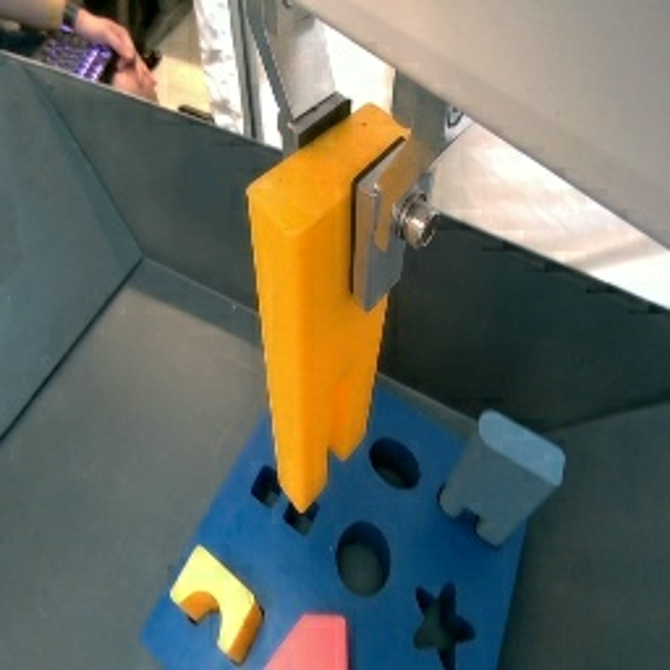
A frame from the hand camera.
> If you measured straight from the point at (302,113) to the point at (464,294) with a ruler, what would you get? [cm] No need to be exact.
I get 28 cm.
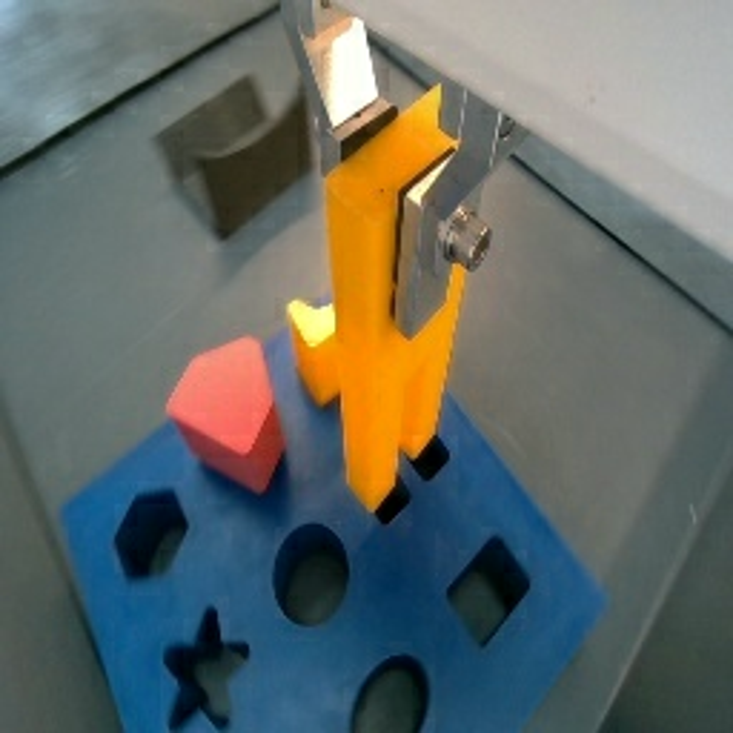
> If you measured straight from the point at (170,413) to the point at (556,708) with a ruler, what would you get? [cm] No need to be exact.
I get 26 cm.
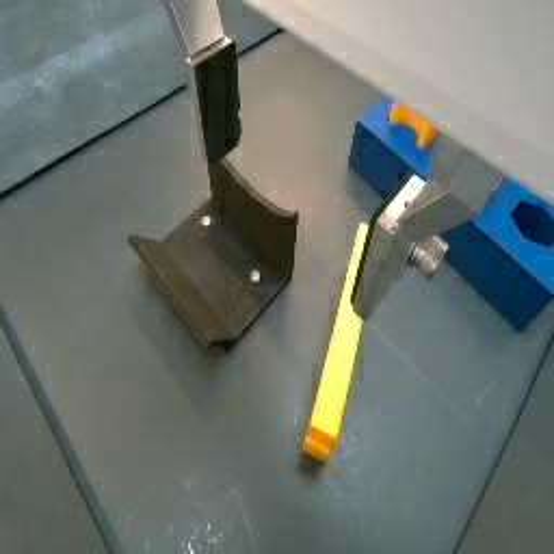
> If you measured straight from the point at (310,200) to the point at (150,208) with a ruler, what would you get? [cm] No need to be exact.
I get 18 cm.
